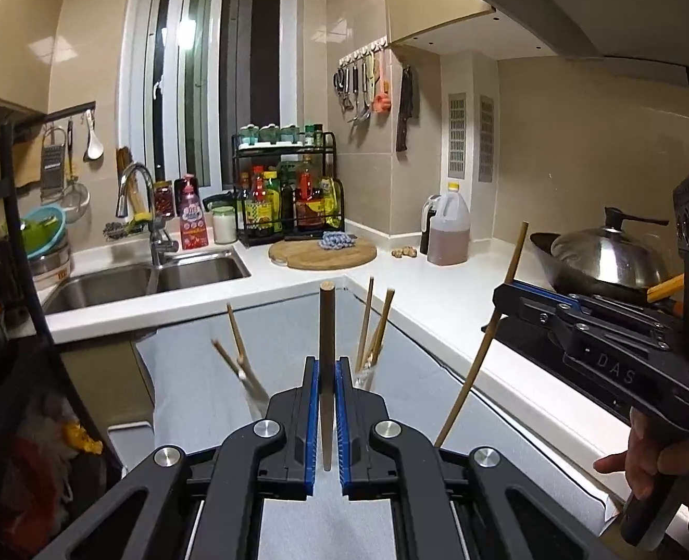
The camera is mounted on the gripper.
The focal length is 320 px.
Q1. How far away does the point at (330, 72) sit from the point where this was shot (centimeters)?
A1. 115.4 centimeters

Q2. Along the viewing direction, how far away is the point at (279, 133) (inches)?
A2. 42.9 inches

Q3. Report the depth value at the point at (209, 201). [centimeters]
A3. 119.4 centimeters

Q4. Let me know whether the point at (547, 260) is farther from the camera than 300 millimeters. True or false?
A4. True

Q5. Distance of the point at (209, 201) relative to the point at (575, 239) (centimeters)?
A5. 123.5 centimeters

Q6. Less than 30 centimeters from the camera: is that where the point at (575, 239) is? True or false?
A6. False

